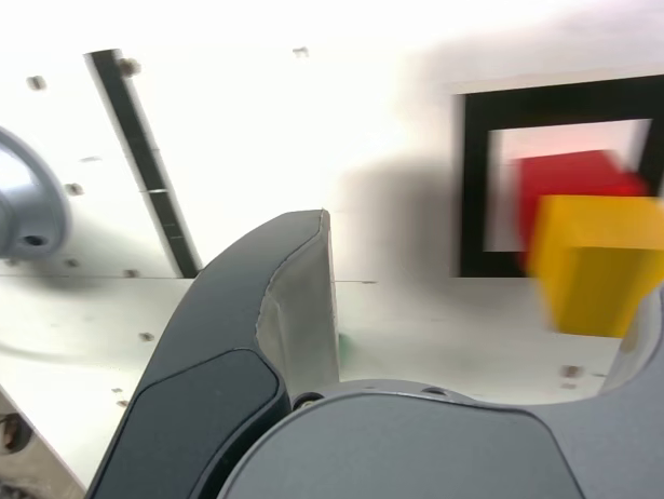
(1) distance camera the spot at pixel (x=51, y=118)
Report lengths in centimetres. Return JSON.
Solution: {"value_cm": 25}
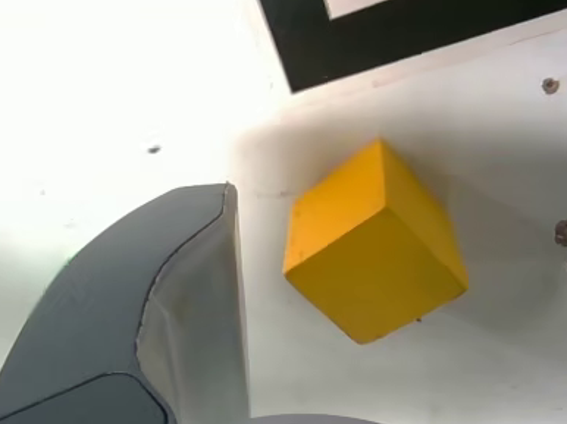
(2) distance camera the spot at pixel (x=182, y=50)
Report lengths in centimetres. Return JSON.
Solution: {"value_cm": 18}
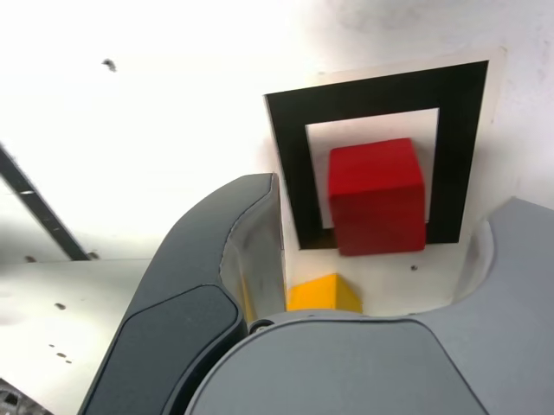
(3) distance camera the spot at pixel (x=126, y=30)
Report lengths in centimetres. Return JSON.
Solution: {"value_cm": 15}
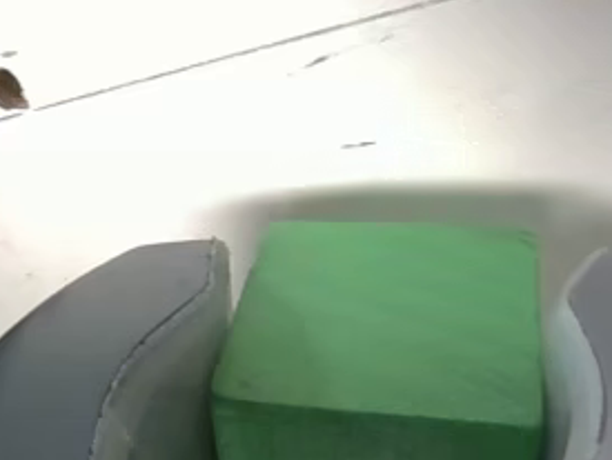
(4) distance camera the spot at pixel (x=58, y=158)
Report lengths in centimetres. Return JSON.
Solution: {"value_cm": 17}
